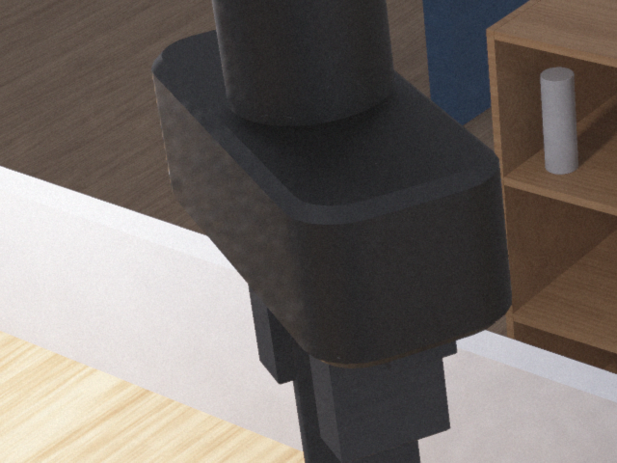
Between the point at (201, 16) and the point at (275, 431), the lens is nearest to the point at (275, 431).
As the crow flies, the point at (182, 117) to the point at (106, 285) is 0.65 meters.
The camera sees the point at (109, 356) at a depth of 1.33 meters.
The distance of the point at (109, 356) from the point at (372, 313) is about 0.76 meters.
Between the point at (372, 313) and the point at (106, 285), the greater distance from the camera belongs to the point at (106, 285).
The depth of the point at (182, 117) is 0.66 meters.
As the crow flies, the point at (319, 274) to the point at (275, 431) is 0.68 meters.
In this image, the depth of the point at (319, 274) is roughly 0.58 meters.
